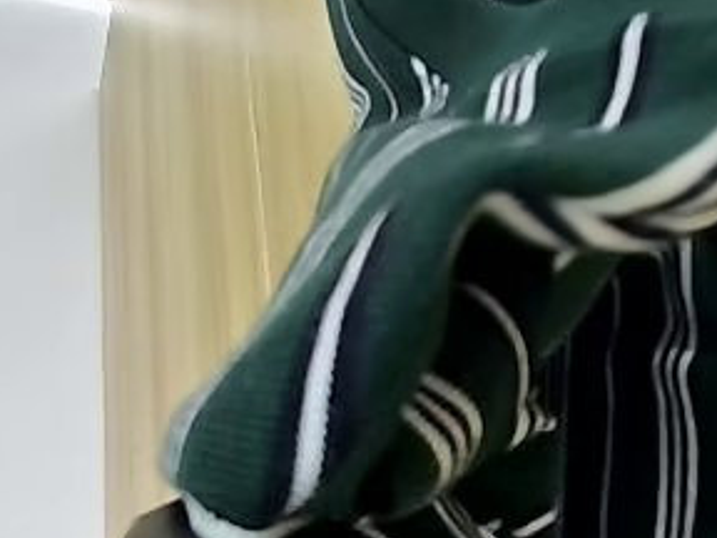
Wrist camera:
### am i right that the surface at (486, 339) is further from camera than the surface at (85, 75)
No

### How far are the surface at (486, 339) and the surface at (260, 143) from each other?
Somewhere around 30.6cm.

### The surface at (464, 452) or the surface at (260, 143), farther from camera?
The surface at (260, 143), it's more distant.

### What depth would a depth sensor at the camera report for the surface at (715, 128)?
I'd estimate 9.3cm.

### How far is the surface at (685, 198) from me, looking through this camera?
Looks like 8.9cm.

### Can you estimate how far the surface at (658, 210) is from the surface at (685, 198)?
Best guess: 0.3cm.

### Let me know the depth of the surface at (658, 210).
I'd say 8.8cm.

